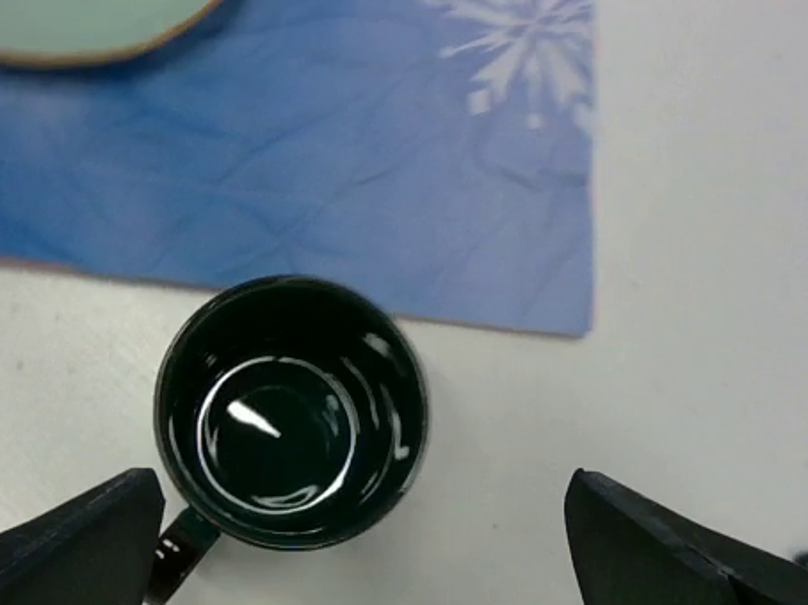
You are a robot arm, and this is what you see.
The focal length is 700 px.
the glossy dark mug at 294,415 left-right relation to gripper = left
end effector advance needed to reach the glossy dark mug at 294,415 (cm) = 10.6
